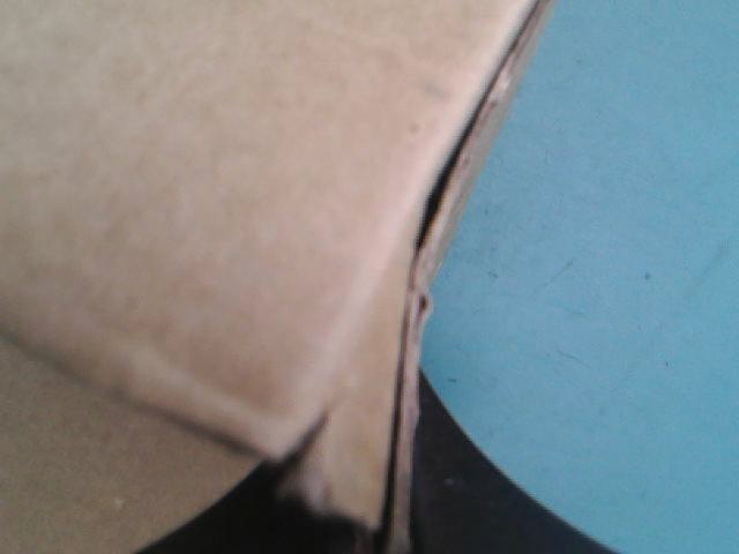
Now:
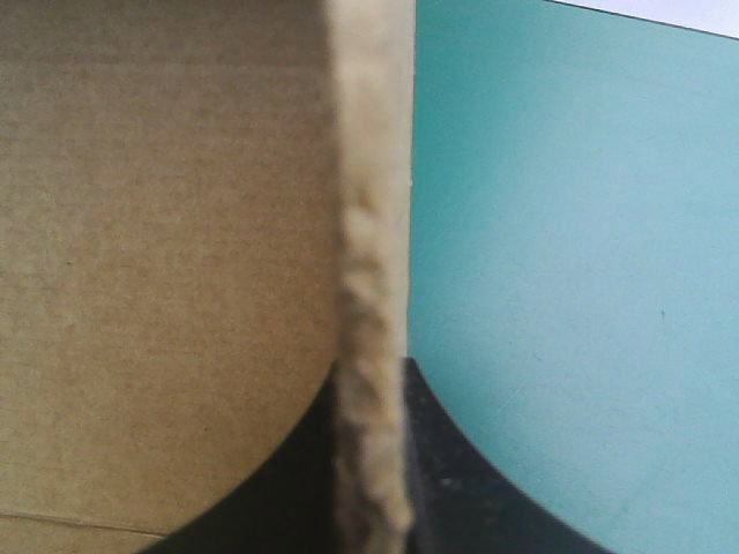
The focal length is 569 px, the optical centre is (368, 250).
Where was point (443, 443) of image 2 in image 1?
on the gripper
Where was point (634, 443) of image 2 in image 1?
[720, 109]
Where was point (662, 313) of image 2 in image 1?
out of view
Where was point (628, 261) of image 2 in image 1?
out of view
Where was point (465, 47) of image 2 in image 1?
out of view
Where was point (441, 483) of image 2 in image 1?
on the gripper
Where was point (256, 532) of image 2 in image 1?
on the gripper
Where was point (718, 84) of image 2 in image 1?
out of view
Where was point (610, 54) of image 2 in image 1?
out of view
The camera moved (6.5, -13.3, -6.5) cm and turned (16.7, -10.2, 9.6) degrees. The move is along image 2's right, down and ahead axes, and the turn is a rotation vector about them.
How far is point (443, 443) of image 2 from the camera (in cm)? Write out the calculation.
Match in image 1: it moves with the camera, so can't triangulate
Estimated depth ≈ 8.6 cm
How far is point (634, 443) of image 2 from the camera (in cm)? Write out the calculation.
Match in image 1: (720, 109)
Lens distortion: small
With the camera's turn undone = (720, 109) rotated by (-16.7, 10.2, -9.6) degrees = (839, 200)
Parallax in y = 200 - 443 = -243 px
Pixels from centre = 200 - 250 = -50 px
Depth = (focal length * move down - pixels from centre * move ahead) / parallax = (569 * (-13.3) - (-50) * (-6.5)) / (-243) = (-7567.7 - 325) / (-243) = -7892.7 / (-243) = 32.5 cm
